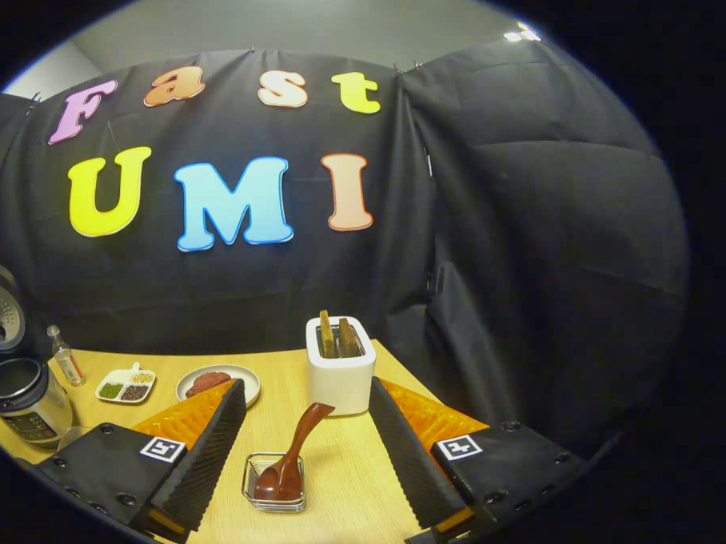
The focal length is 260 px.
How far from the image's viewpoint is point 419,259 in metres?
0.94

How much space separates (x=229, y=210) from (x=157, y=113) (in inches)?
19.92

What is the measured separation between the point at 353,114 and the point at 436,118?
1.158ft

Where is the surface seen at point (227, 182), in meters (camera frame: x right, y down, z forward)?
(-0.391, -0.314, 0.649)

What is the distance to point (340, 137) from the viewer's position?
2.680 feet

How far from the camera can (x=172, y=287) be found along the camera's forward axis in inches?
23.64

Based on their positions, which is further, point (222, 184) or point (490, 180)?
point (490, 180)

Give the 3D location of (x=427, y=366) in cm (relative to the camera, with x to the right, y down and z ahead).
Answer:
(25.7, 39.2, 88.8)

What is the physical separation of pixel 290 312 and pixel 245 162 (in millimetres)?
564

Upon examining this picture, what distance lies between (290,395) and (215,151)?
2.636 ft

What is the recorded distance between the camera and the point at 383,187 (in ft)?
3.00

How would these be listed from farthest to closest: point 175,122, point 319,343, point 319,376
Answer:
point 175,122 → point 319,343 → point 319,376

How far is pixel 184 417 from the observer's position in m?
0.07

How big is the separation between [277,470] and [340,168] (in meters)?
0.92

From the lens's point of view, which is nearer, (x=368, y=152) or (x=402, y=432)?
(x=402, y=432)

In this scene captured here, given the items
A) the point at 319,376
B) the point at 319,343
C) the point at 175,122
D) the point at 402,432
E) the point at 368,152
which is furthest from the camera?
the point at 368,152

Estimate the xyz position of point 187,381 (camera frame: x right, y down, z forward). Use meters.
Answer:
(-0.390, 0.293, 0.438)

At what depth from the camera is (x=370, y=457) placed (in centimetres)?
30.8

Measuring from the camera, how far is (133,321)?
0.54m

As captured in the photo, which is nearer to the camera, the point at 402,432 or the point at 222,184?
the point at 402,432

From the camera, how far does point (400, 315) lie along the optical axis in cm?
92.2

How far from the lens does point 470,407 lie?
715 mm

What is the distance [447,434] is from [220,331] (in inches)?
30.49
